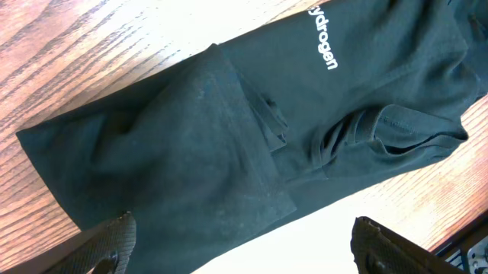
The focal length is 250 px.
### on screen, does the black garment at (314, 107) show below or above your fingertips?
above

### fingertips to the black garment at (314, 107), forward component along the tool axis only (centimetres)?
15.9

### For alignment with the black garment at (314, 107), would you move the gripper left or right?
right

